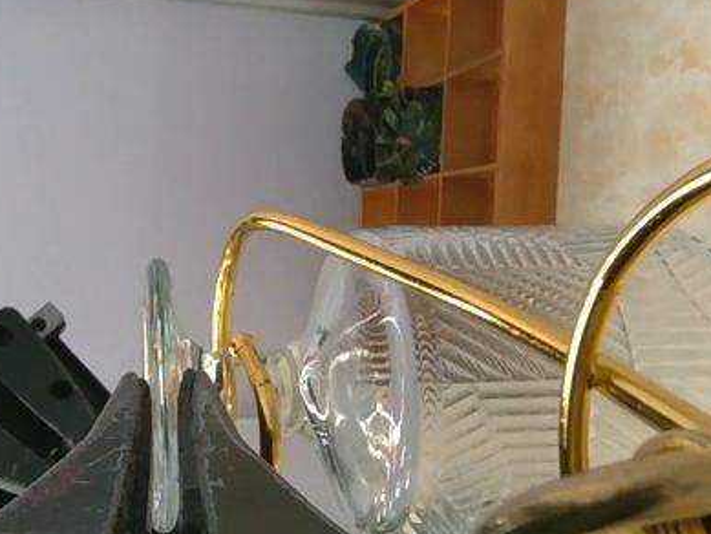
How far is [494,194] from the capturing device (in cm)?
62.1

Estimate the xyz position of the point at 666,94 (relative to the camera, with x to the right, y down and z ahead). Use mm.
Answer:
(189, -108, 541)

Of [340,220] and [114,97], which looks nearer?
[114,97]

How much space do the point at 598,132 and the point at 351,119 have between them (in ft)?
0.94

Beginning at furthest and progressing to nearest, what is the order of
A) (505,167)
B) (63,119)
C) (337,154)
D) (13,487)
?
(337,154)
(63,119)
(505,167)
(13,487)

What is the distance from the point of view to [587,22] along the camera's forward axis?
2.002 feet

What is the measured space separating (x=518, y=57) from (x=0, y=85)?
0.47 m

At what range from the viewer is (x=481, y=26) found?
67.6 cm

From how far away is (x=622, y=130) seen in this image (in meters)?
0.57

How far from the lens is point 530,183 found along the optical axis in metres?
0.63

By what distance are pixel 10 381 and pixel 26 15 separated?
58.0 cm

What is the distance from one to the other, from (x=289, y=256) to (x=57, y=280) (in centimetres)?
24.6

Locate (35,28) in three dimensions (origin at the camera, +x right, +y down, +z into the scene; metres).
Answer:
(-0.308, -0.232, 0.722)

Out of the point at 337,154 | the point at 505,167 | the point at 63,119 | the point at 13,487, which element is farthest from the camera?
the point at 337,154

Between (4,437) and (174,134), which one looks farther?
(174,134)

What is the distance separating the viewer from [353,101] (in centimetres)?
80.6

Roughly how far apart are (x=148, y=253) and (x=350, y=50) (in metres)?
0.30

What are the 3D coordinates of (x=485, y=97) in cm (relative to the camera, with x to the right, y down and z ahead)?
(10.0, -13.6, 67.2)

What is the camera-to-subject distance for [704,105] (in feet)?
1.68

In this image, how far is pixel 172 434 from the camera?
4.31 inches

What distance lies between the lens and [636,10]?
0.57 meters

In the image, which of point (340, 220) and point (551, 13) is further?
point (340, 220)
